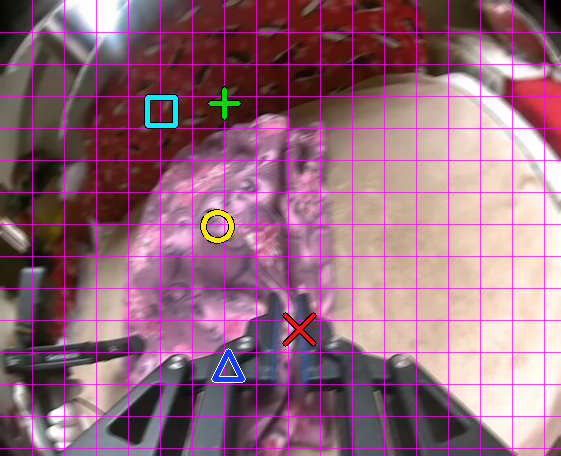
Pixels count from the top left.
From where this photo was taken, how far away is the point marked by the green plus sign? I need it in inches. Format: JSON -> {"answer_in": 13.1}
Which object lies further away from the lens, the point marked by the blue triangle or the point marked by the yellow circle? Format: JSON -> {"answer": "point marked by the yellow circle"}
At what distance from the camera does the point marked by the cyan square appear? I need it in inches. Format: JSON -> {"answer_in": 13.2}
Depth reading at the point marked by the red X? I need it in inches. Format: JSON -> {"answer_in": 3.5}
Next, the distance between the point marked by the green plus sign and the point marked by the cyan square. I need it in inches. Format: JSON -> {"answer_in": 5.0}
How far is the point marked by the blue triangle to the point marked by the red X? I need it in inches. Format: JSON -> {"answer_in": 1.5}
